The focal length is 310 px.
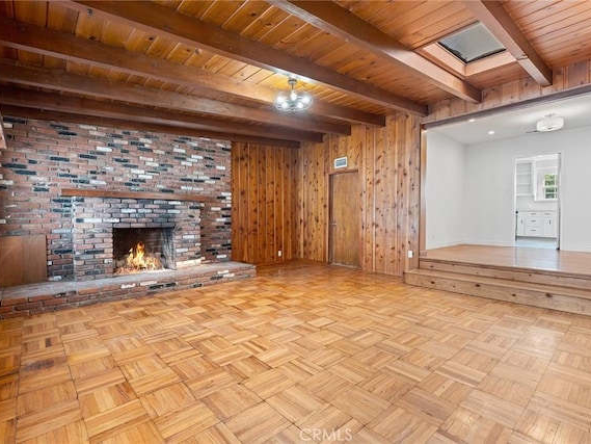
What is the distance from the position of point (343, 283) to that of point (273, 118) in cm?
263

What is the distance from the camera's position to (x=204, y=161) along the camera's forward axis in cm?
552

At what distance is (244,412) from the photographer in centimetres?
168

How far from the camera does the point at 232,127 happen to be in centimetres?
512

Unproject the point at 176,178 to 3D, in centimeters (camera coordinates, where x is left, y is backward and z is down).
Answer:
(196, -521, -72)

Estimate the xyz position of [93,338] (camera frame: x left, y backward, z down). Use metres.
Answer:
(1.72, -2.72, 0.99)

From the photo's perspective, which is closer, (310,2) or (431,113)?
(310,2)

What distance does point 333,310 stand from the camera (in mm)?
3352

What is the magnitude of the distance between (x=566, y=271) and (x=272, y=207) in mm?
4828

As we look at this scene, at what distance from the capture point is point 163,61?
3064mm

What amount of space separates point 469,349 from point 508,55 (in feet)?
9.54

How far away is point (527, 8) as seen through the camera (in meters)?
2.28

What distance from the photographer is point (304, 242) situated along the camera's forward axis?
6.87 metres

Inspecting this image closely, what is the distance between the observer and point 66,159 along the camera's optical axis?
4.36 m

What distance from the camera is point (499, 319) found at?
3012 mm

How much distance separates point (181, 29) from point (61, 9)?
85cm

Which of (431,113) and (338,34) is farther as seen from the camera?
(431,113)

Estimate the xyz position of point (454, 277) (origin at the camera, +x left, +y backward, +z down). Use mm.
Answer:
(-2147, -4164, 743)

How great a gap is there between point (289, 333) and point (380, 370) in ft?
3.00

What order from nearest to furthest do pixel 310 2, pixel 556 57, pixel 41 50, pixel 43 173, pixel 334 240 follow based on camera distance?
pixel 310 2 → pixel 41 50 → pixel 556 57 → pixel 43 173 → pixel 334 240

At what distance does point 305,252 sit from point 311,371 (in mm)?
4805

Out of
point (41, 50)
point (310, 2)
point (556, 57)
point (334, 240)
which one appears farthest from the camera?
point (334, 240)

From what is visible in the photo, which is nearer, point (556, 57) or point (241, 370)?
point (241, 370)
